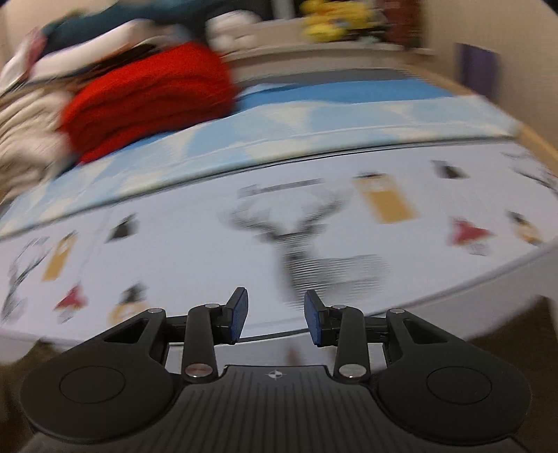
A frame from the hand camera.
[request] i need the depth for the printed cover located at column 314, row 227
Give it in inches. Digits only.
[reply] 14.0
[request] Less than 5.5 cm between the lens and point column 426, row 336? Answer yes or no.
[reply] No.
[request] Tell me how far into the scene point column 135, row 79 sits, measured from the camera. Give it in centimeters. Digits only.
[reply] 52.7
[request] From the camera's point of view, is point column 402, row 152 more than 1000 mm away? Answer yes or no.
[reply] No.
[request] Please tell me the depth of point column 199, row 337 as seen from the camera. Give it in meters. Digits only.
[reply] 0.073
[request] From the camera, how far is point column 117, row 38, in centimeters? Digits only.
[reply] 50.0
